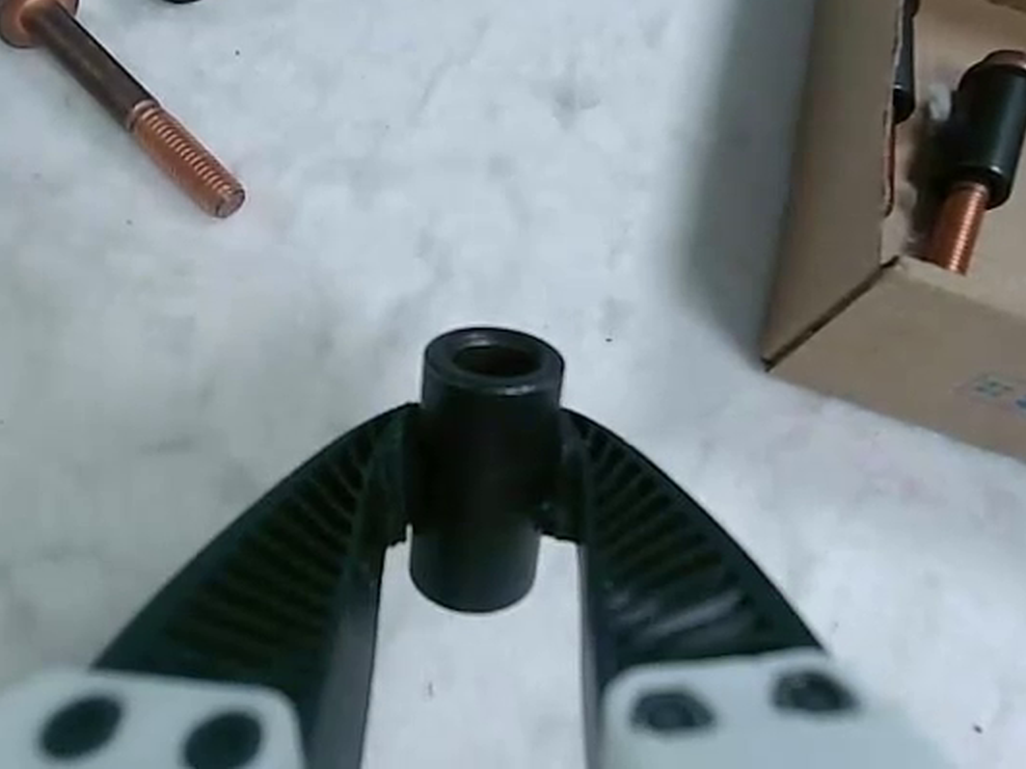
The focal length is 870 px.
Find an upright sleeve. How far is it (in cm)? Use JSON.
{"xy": [488, 461], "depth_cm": 11.9}
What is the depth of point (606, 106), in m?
0.223
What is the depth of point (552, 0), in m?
0.237
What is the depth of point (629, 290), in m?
0.199
